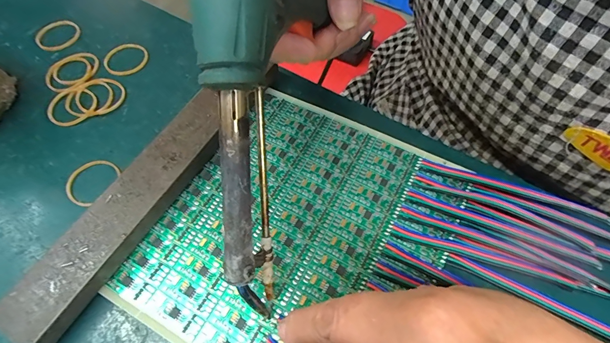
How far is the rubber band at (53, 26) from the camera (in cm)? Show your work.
Opposite edges: (36, 44), (79, 27)
Actual span ≈ 3.8 cm
Apparent span = √((79 − 36)² + (44 − 27)²) = 46 px
Focal length ≈ 340 px
Distance = focal length × actual span / apparent span = 340 × 3.8 / 46 = 28.1 cm
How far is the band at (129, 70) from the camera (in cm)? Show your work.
Opposite edges: (103, 59), (148, 59)
Actual span ≈ 3.5 cm
Apparent span = 148 − 103 = 45 px
Distance = focal length × actual span / apparent span = 340 × 3.5 / 45 = 26.4 cm
